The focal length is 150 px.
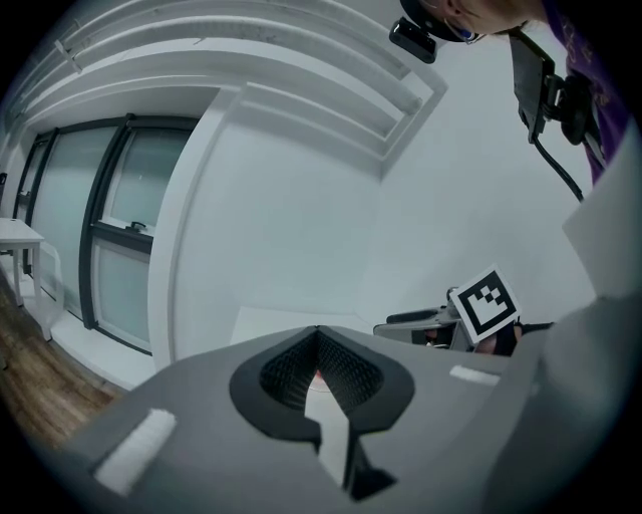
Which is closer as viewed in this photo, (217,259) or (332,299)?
(217,259)

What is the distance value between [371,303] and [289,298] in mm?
421

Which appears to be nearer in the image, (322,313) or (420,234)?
(420,234)

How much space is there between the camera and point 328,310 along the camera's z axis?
78.5 centimetres

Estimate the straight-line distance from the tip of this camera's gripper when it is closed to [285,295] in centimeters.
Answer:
62.8

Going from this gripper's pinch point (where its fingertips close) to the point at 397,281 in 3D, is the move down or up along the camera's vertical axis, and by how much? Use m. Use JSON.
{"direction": "down", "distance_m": 0.065}

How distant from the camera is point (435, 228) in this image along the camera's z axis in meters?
0.51

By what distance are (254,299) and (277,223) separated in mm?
366

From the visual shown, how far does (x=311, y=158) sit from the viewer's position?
700mm

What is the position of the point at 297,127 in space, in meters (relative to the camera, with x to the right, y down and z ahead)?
(-0.118, -0.680, 0.663)

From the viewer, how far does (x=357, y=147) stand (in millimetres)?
794

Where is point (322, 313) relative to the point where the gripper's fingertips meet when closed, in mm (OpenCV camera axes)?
(7, 255, 658)

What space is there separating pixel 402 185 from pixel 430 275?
496mm

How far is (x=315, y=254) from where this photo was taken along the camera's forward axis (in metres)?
0.74

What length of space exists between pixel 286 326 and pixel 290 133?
918 millimetres

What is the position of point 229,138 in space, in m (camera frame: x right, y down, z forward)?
(-0.433, -0.564, 0.553)

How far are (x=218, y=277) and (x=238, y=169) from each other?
1.627ft

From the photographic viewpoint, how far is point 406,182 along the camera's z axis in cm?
68.1

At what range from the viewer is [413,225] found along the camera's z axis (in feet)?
2.01

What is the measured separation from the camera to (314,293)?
74.9 centimetres

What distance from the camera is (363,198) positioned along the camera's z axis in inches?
32.33

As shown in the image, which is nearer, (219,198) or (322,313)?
(219,198)

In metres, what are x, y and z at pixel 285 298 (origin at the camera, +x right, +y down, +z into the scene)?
(-0.164, 0.207, 0.698)

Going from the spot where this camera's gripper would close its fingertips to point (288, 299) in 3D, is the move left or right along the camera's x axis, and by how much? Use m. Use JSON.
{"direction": "left", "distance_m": 0.158}

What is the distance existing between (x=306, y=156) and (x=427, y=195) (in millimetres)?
610
